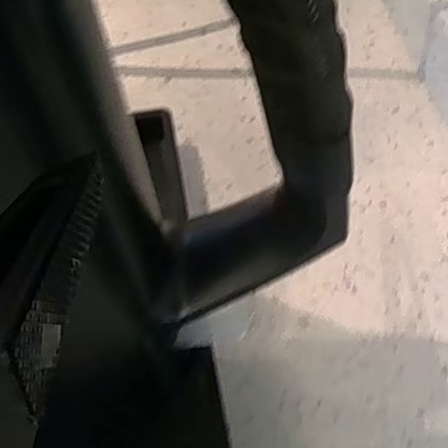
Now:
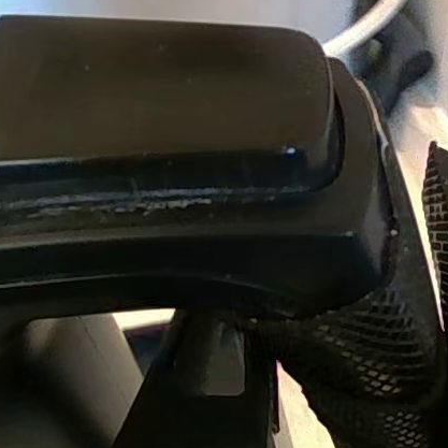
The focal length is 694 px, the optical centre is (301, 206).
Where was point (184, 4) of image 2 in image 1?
out of view
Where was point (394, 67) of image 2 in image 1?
out of view
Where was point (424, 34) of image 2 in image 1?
out of view
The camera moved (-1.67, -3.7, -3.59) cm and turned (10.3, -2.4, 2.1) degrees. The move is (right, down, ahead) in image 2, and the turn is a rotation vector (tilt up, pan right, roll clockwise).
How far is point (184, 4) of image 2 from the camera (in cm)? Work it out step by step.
Same point in image 1: out of view, so can't triangulate
Depth ≈ 41.9 cm
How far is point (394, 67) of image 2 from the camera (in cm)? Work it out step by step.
Same point in image 1: out of view, so can't triangulate
Depth ≈ 44.5 cm
